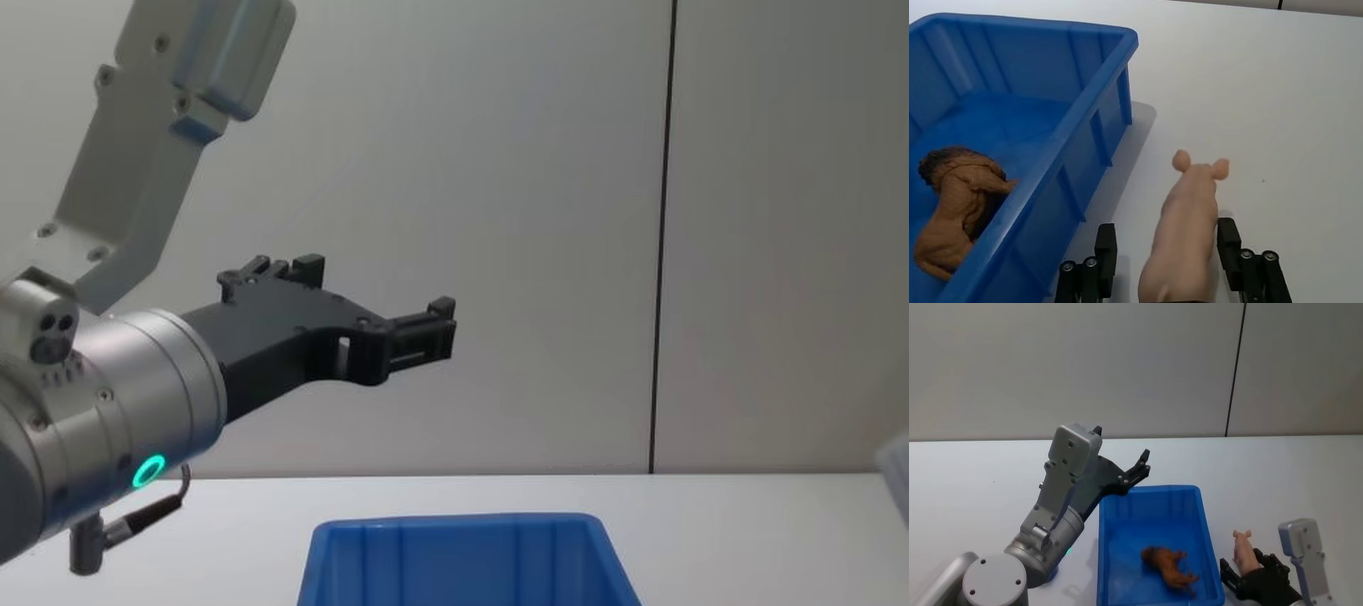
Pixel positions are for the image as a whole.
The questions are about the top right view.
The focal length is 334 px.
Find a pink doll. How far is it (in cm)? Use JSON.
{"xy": [1185, 220], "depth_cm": 15.0}
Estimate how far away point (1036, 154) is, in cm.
24.8
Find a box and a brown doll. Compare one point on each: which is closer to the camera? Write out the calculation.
Box: pixel (1041, 26), depth: about 24.6 cm
Brown doll: pixel (960, 201), depth: about 17.9 cm
Compare the depths: 17.9 < 24.6
Closer to the camera: brown doll
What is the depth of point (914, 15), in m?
0.448
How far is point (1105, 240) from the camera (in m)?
0.157
